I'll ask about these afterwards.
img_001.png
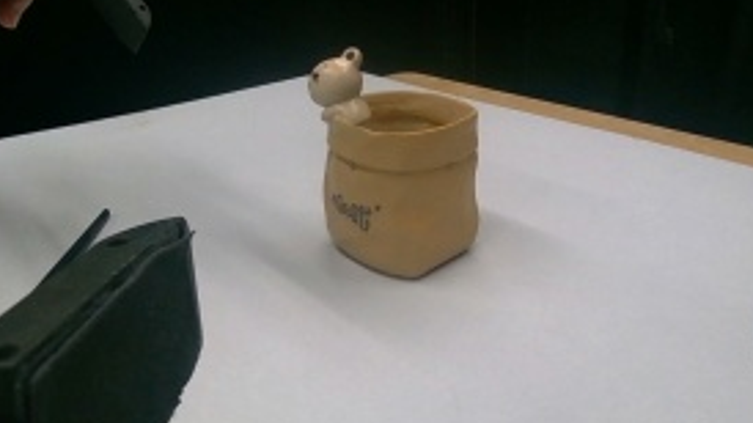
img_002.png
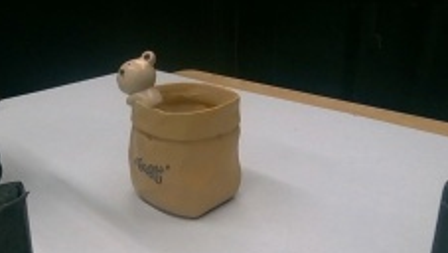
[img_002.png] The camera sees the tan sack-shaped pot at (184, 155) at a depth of eleven inches.
